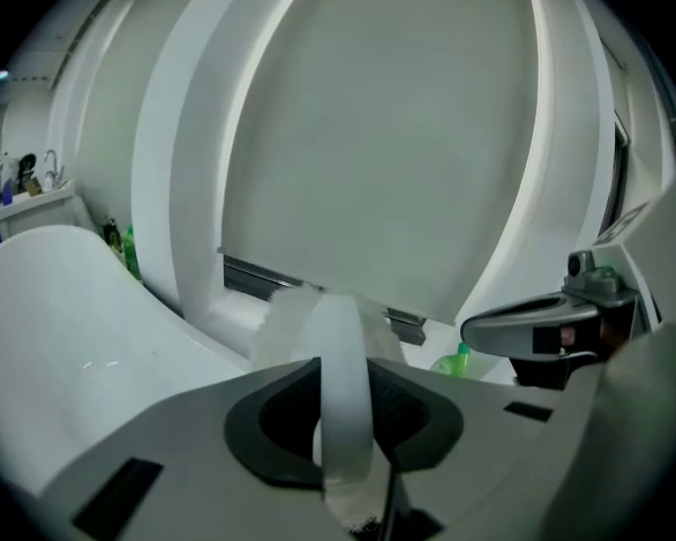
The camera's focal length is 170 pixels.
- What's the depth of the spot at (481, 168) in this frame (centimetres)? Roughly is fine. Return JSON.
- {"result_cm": 31}
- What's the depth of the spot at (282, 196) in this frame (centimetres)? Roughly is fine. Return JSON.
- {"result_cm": 40}
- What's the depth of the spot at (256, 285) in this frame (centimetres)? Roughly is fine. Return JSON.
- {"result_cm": 63}
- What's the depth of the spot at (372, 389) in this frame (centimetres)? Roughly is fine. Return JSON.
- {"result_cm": 9}
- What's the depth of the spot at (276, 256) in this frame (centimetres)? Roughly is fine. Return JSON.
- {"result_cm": 46}
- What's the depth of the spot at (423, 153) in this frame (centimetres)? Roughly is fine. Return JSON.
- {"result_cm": 32}
